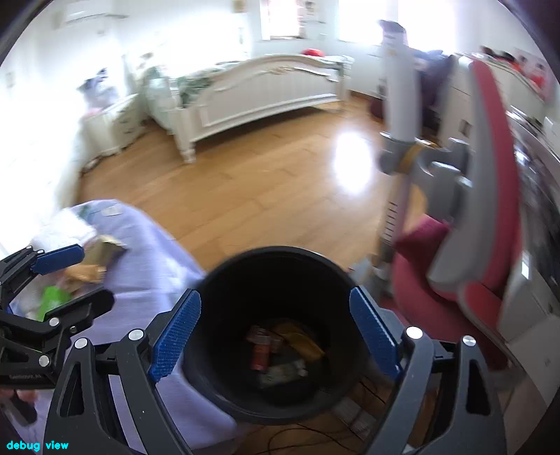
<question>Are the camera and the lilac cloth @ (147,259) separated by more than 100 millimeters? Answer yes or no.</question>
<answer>yes</answer>
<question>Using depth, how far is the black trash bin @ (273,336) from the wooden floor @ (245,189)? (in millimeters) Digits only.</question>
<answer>875</answer>
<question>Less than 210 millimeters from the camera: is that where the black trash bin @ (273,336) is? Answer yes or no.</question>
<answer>no</answer>
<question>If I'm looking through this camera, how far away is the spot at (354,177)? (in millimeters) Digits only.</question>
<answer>1210</answer>
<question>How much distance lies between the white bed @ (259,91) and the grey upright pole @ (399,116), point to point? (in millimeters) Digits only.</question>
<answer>1483</answer>
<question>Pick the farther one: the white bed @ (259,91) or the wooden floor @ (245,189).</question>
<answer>white bed</answer>
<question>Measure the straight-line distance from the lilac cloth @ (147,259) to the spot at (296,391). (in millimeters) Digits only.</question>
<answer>393</answer>
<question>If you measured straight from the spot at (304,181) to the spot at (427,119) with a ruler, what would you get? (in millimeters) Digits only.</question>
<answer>1820</answer>
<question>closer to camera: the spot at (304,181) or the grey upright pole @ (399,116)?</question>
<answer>grey upright pole @ (399,116)</answer>
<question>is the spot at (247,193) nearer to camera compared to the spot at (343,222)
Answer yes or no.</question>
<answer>no</answer>
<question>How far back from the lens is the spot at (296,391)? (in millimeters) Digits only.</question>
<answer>367</answer>
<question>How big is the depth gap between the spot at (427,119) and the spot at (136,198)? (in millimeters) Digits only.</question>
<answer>427</answer>
